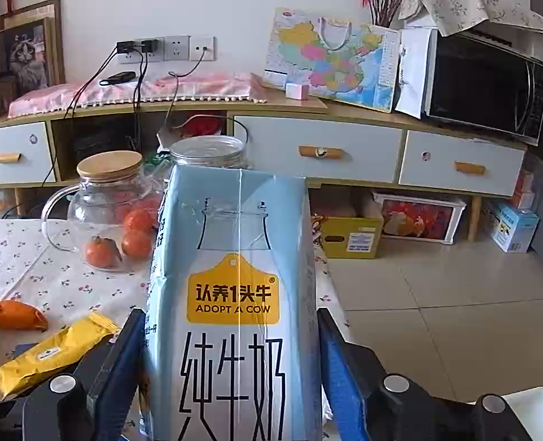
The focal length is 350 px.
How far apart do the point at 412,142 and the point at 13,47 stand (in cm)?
143.2

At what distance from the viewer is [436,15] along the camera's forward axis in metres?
0.692

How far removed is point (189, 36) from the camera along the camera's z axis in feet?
3.348

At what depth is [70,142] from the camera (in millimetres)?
930

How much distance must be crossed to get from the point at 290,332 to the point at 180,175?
6.2 centimetres

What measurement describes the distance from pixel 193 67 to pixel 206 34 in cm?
12.6

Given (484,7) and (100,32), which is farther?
(100,32)

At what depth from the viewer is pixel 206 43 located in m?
1.036

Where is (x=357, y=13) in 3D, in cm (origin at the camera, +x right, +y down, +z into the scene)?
(29.6, -67.3, 96.9)

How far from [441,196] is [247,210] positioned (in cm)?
111.2

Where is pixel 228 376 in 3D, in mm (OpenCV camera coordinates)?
(-11, 43, 88)

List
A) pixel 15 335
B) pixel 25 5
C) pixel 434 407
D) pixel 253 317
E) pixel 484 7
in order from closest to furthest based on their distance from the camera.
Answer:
pixel 434 407 < pixel 253 317 < pixel 15 335 < pixel 484 7 < pixel 25 5

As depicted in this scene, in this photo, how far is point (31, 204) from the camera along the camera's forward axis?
40.17 inches

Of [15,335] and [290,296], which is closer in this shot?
[290,296]

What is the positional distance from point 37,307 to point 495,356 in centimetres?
92.7

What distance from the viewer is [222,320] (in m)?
0.096

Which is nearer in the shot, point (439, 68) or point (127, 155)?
point (127, 155)

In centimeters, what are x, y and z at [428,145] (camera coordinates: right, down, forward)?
(45.9, -21.8, 92.6)

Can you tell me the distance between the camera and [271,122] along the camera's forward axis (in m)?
0.894

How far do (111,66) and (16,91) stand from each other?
0.420 meters

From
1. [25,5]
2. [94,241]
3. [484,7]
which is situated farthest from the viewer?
[25,5]

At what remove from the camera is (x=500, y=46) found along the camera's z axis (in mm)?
740

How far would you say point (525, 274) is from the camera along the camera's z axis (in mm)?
966
